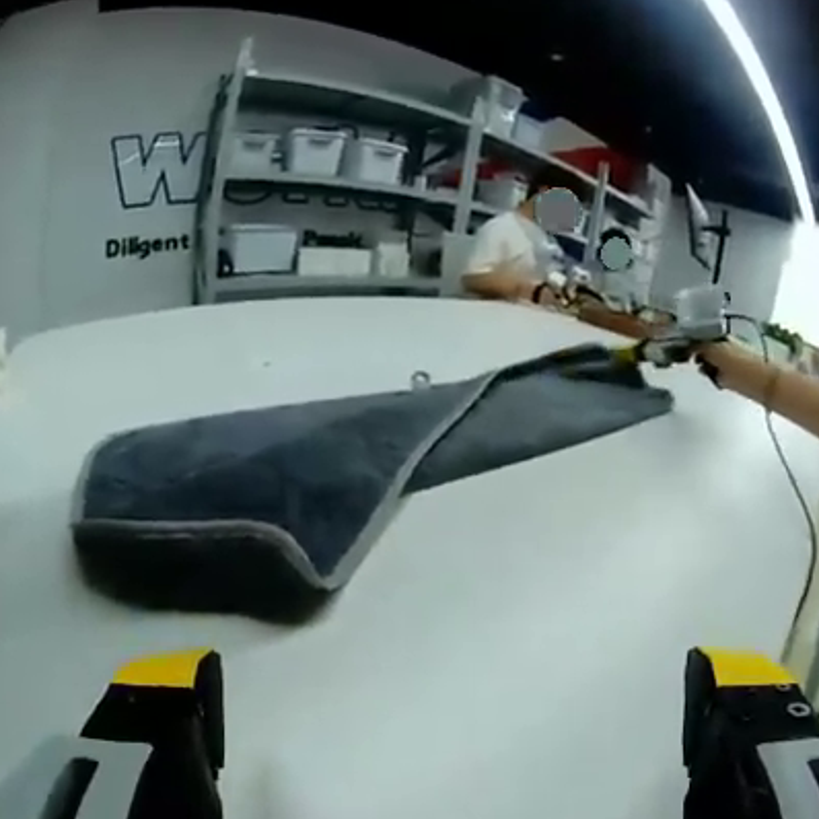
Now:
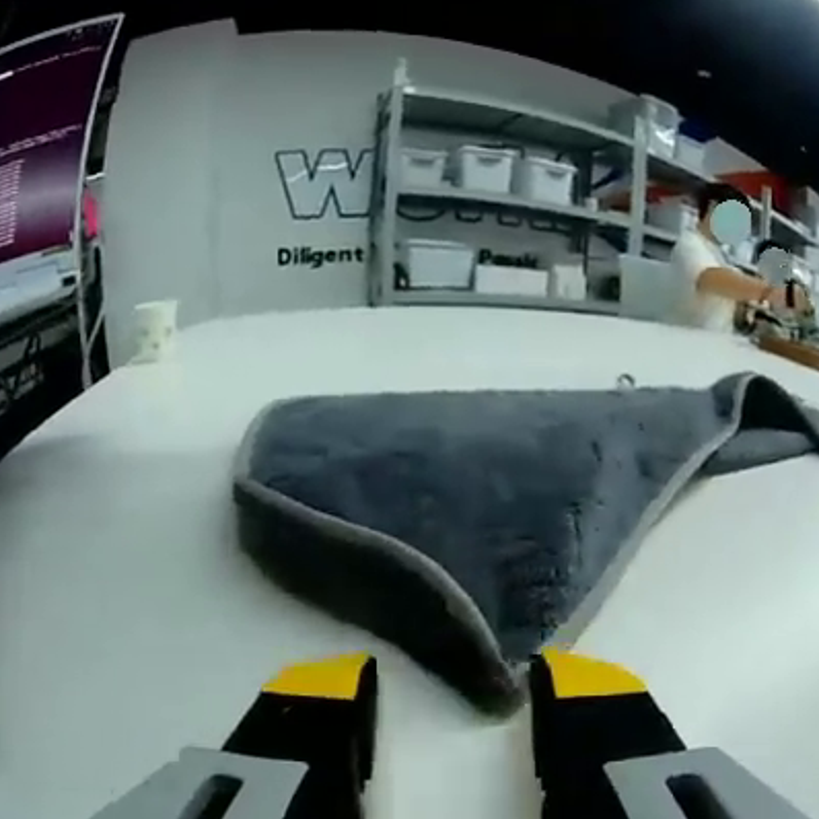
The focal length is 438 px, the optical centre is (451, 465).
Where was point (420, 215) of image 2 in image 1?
[247, 198]
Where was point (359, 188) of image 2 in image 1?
[189, 173]
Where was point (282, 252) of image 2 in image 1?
[111, 243]
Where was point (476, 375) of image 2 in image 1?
[281, 383]
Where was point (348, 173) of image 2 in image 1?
[180, 158]
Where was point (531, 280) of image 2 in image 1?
[354, 260]
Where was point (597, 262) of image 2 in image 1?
[422, 238]
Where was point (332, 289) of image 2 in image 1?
[157, 280]
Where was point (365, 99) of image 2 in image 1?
[206, 81]
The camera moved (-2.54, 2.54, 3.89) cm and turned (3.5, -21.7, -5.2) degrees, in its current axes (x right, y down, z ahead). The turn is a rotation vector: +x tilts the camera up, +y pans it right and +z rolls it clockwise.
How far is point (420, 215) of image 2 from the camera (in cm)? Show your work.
Match in image 1: (247, 198)
Lens distortion: too large to triangulate
Depth ≈ 242.8 cm
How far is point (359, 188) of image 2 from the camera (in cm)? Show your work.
Match in image 1: (189, 173)
Lens distortion: too large to triangulate
Depth ≈ 223.8 cm
